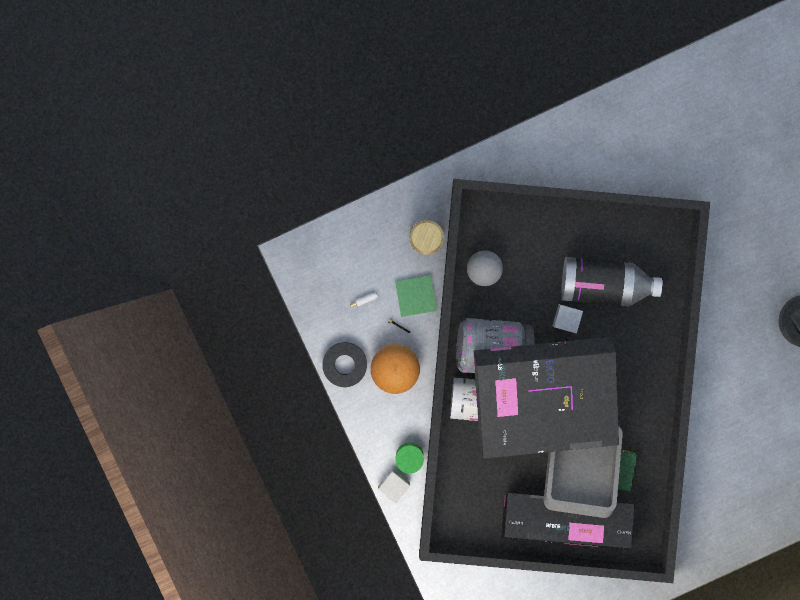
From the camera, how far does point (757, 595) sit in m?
3.033

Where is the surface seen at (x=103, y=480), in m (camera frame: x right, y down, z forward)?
(-0.605, 0.369, 3.844)

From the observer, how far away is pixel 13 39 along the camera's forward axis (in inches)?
149.86

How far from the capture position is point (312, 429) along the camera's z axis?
3.838 metres

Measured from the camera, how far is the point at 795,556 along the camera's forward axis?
10.360ft

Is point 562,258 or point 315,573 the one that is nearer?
point 562,258

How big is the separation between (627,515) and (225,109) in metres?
1.332

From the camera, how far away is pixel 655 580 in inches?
116.16

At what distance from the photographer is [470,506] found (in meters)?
3.019

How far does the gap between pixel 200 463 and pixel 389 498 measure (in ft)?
1.191

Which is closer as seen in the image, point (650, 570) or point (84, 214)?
point (650, 570)

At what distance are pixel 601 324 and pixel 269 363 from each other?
3.341 feet

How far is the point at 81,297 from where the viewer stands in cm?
382.8

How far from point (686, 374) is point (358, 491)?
3.564 feet

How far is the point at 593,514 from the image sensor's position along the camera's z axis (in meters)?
2.932

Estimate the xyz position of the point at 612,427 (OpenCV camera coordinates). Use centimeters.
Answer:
(32.8, 19.7, 290.3)

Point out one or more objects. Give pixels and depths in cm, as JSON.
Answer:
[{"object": "cube", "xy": [567, 318], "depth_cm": 296.9}, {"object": "tray", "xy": [583, 480], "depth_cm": 296.0}]
